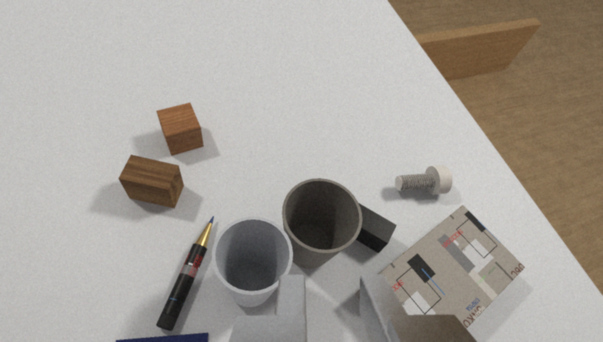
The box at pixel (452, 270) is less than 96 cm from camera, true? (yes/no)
yes
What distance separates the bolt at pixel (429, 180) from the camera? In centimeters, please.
47.7 cm
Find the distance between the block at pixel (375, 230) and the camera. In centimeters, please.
42.1 cm
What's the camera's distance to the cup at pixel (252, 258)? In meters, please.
0.403 m
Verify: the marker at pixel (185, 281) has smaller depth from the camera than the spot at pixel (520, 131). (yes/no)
yes
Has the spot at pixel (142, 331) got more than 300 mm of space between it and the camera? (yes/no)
yes
